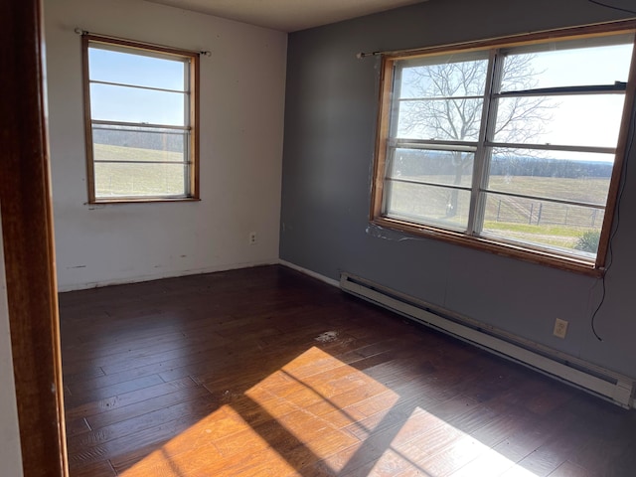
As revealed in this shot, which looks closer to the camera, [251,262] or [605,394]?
[605,394]

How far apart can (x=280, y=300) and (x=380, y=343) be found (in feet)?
3.50

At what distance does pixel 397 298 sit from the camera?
3820 mm

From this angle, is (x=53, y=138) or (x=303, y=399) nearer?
(x=303, y=399)

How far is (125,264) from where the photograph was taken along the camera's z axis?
415 centimetres

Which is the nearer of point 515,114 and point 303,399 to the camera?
point 303,399

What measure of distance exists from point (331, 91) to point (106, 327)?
106 inches

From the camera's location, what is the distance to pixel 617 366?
2602 mm

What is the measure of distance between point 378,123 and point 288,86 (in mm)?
1339

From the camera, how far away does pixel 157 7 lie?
3.87 m

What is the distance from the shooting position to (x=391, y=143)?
387 cm

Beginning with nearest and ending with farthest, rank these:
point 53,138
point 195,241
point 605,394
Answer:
point 605,394, point 53,138, point 195,241

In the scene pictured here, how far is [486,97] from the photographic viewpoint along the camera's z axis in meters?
3.14

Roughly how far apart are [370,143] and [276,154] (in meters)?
1.28

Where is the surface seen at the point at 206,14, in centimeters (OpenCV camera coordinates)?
(-97, -194, 411)

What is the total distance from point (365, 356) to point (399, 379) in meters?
0.33

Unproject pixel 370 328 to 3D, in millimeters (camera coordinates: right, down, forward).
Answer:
(382, 658, 3463)

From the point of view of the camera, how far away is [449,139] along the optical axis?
3.44 meters

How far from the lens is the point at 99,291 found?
3.94 m

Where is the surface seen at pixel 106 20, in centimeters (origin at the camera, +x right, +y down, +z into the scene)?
(-163, -168, 365)

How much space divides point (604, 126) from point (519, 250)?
0.85m

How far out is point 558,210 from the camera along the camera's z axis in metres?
2.87

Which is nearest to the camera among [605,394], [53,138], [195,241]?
[605,394]
